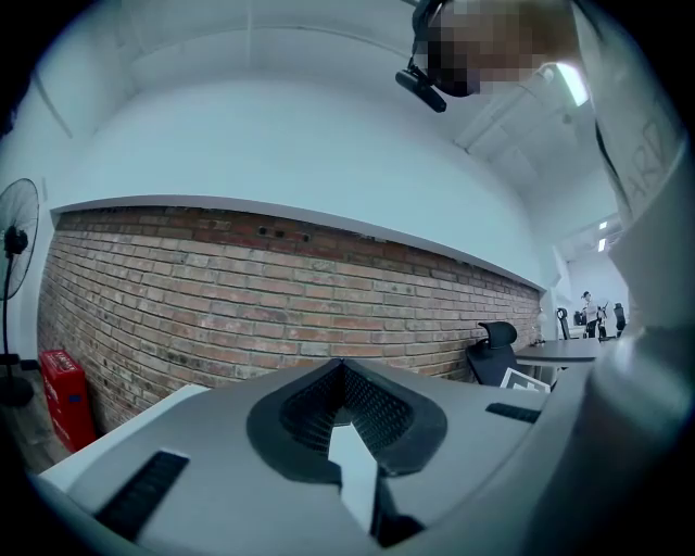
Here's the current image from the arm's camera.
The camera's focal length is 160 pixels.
Measure the spot at (432, 220) to the spot at (332, 148), straight line.
A) 0.682 m
B) 0.420 m
C) 0.259 m
D) 1.106 m
Answer: A
What is the distance between the camera and the spot at (437, 196)?
A) 0.399 m
B) 0.605 m
C) 0.918 m
D) 1.392 m
Answer: C
Compare the depth of the spot at (332, 148) and the spot at (240, 174); which is closer to the camera?
A) the spot at (332, 148)
B) the spot at (240, 174)
Answer: B
Please report the distance between the lens and the spot at (225, 234).
A) 0.638 m
B) 0.951 m
C) 2.115 m
D) 1.418 m
Answer: A
the depth at the spot at (443, 359)?
A) 0.462 m
B) 0.149 m
C) 0.813 m
D) 0.262 m
Answer: C
Let me know the depth of the spot at (432, 220).
A) 0.834 m
B) 1.457 m
Answer: A
depth of the spot at (359, 262)
A) 0.796 m
B) 0.369 m
Answer: A
